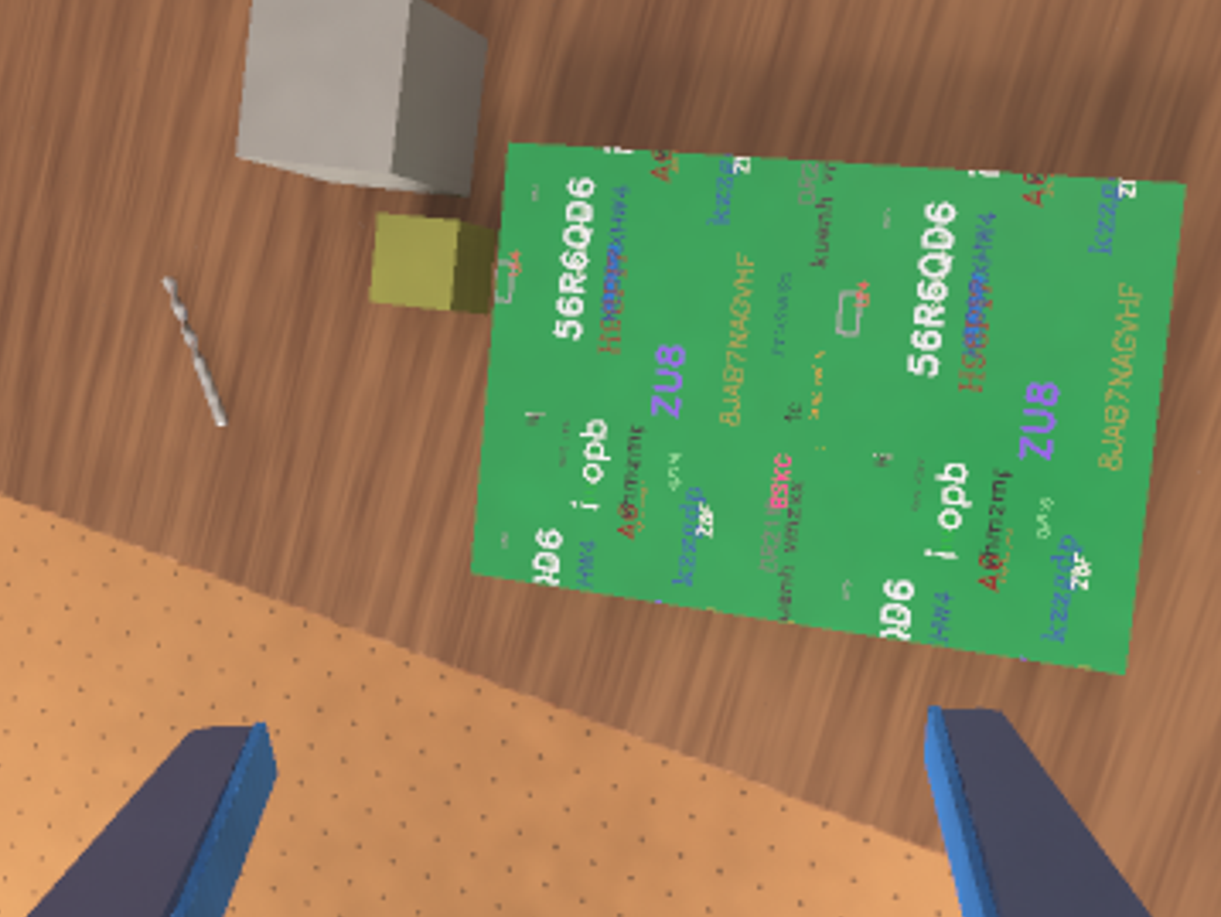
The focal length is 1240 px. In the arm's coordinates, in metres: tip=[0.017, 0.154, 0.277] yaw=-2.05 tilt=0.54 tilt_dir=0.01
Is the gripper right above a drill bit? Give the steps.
Drill bit: at (199, 359)
Where the gripper would land: (890, 492)
Error right in the image ≈ -0.279 m
Error up in the image ≈ 0.050 m
Image right, in the arm's axes = (cos(yaw), sin(yaw)) = (cos(-2.05), sin(-2.05)) = (-0.461, -0.887)
Image up, in the arm's axes = (-sin(yaw), cos(yaw)) = (0.887, -0.461)
Move = error right · image right + error up · image up = -0.279 · (-0.461, -0.887) + 0.050 · (0.887, -0.461) = (0.173, 0.224) m
New position = tip + move = (0.017, 0.154) + (0.173, 0.224) = (0.190, 0.378) m
Distance to move = √(0.173² + 0.224²) = 0.283 m
Lined up (within 0.02 m)? 0.283 ≥ 0.02, so no
